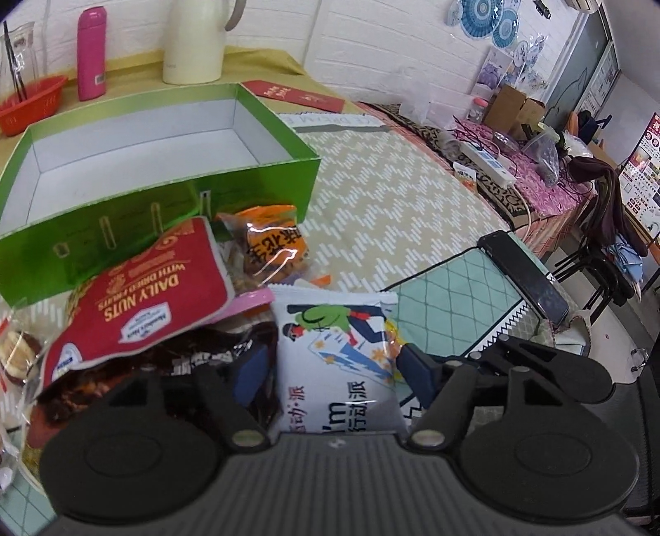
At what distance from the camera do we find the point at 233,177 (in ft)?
0.640

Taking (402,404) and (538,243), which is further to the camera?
(538,243)

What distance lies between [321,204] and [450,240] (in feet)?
0.494

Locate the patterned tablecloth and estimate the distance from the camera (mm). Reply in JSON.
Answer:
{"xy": [391, 197], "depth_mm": 354}

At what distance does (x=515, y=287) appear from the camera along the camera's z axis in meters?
0.313

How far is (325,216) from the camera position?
295 mm

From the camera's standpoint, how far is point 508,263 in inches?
12.97

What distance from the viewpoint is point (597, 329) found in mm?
1478

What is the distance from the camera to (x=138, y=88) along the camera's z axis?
43.2 centimetres

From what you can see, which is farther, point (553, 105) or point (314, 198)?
point (553, 105)

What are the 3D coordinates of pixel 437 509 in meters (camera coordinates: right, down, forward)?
(0.016, 0.040, 0.039)

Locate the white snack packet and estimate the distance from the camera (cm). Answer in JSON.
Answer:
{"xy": [338, 351], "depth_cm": 15.8}

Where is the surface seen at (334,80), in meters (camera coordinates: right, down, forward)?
(-0.017, -0.581, 0.792)

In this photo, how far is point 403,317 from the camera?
0.242m

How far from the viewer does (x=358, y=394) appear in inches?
5.71

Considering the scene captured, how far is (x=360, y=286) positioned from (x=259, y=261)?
0.088 meters

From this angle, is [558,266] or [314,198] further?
[558,266]

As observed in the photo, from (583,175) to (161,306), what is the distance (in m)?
1.782

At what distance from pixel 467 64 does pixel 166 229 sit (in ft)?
4.374
